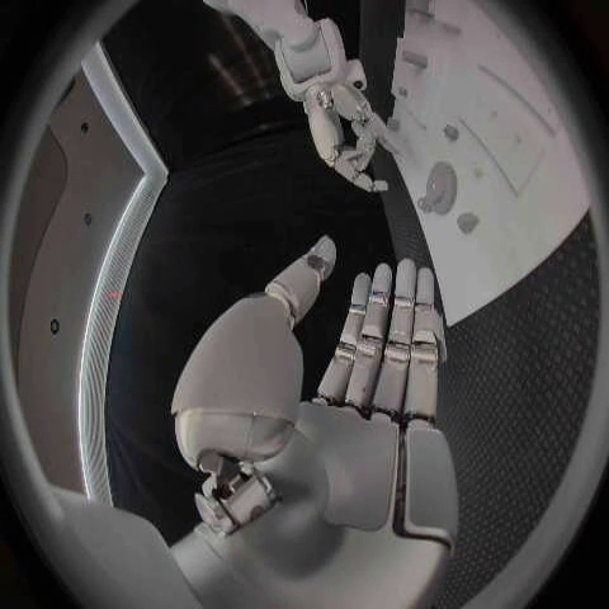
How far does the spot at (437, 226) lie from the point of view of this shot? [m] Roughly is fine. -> 0.21
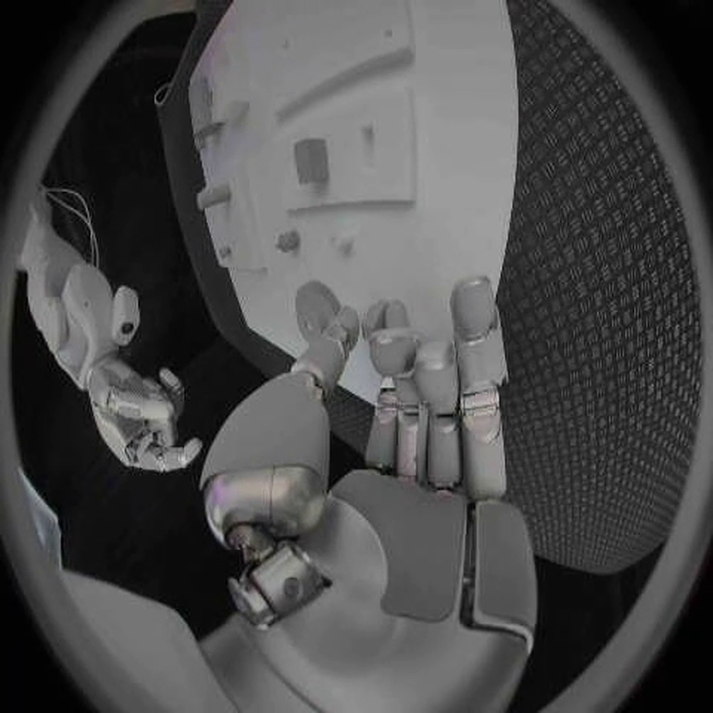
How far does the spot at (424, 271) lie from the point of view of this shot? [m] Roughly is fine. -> 0.12
